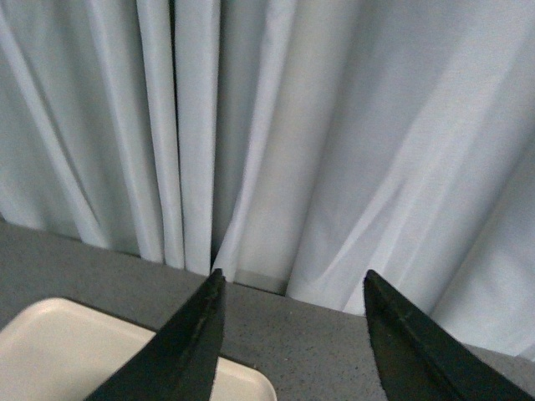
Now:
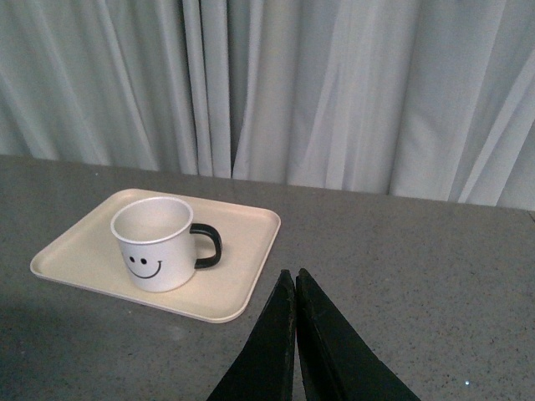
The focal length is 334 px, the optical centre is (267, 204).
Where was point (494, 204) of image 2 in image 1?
out of view
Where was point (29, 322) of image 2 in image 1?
out of view
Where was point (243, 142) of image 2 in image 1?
[230, 245]
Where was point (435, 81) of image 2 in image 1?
out of view
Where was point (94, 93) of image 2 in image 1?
[11, 140]
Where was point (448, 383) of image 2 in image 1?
out of view
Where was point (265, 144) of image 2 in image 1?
[262, 246]
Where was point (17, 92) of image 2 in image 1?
out of view
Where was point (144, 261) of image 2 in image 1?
out of view
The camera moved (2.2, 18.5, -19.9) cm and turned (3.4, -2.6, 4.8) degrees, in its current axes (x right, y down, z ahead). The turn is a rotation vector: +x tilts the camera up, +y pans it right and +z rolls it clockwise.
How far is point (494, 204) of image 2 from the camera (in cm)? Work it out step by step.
In image 1: out of view, so can't triangulate
Depth ≈ 55.2 cm
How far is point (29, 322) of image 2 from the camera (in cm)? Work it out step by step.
In image 1: out of view, so can't triangulate
Depth ≈ 37.1 cm
